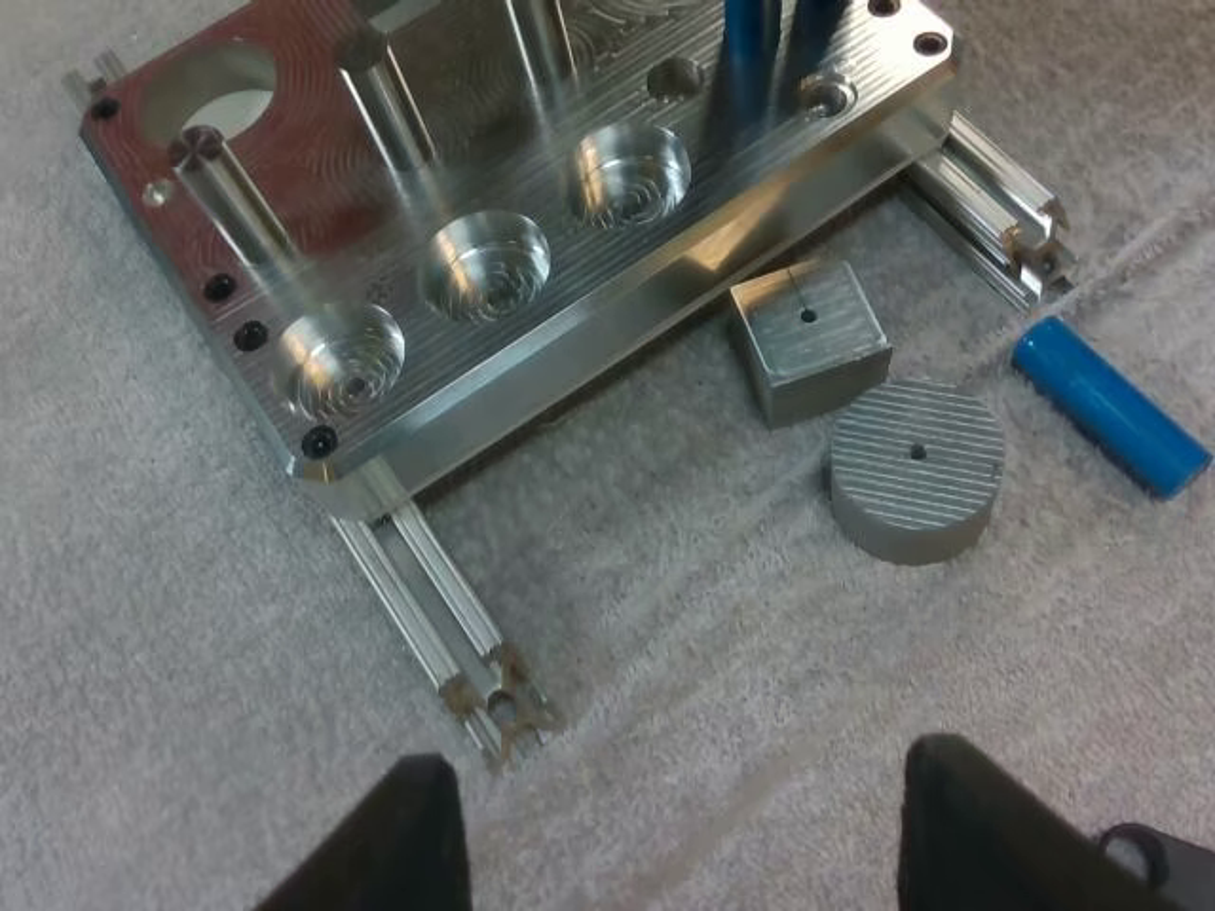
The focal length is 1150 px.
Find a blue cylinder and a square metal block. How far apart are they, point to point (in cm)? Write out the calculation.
Blue cylinder: pixel (1128, 426), depth: about 34.4 cm
Square metal block: pixel (811, 340), depth: about 35.5 cm
Gap across the image: about 9.6 cm
Depth gap = 35.5 - 34.4 = 1.1 cm
Distance = sqrt(gap across the image^2 + depth gap^2) = sqrt(9.6^2 + 1.1^2) = 9.7 cm
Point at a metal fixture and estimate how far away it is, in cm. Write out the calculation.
Position in the image: (984, 204)
Opposite edges: (925, 156), (1066, 277)
Size in pixels = sqrt((1066 - 925)^2 + (277 - 156)^2) = 186 px
True size: about 6.1 cm
Distance from the camera = focal length * true size / size in pixels = 1150 * 6.1 / 186 = 37.7 cm
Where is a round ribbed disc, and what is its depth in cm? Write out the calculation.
Position in the image: (917, 446)
Opposite edges: (916, 382), (916, 564)
Size in pixels = 564 - 382 = 182 px
True size: about 5.4 cm
Distance from the camera = focal length * true size / size in pixels = 1150 * 5.4 / 182 = 34.1 cm
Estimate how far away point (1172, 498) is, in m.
0.345
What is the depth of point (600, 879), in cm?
32.3
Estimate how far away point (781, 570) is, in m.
0.355
